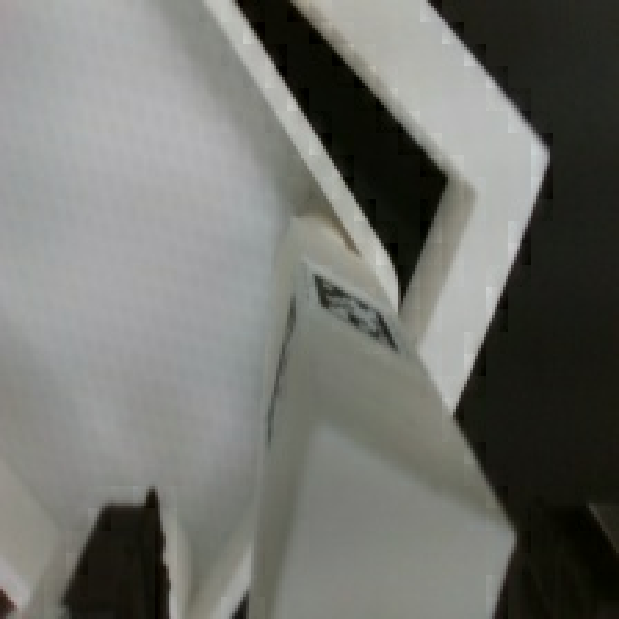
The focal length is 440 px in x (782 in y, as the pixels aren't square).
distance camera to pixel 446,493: 6.3 cm
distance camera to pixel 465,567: 6.4 cm
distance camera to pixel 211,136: 17.6 cm
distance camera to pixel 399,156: 18.6 cm
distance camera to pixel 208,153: 17.7 cm
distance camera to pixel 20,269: 17.8 cm
